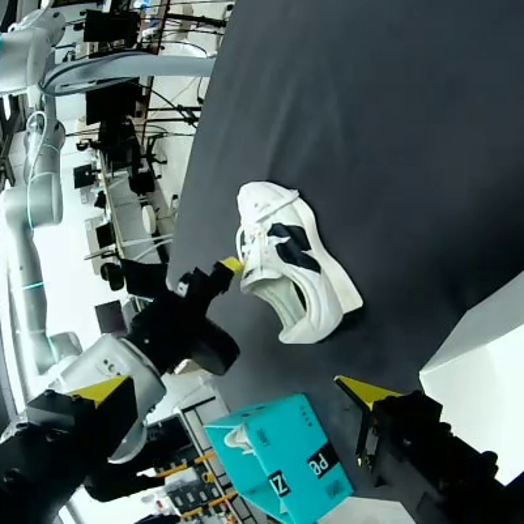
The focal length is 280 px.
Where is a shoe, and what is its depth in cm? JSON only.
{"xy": [290, 271], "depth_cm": 36.0}
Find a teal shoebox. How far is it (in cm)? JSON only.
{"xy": [284, 467], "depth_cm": 44.0}
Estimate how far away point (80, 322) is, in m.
3.151
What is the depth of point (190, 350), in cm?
30.0
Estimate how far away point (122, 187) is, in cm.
419.9
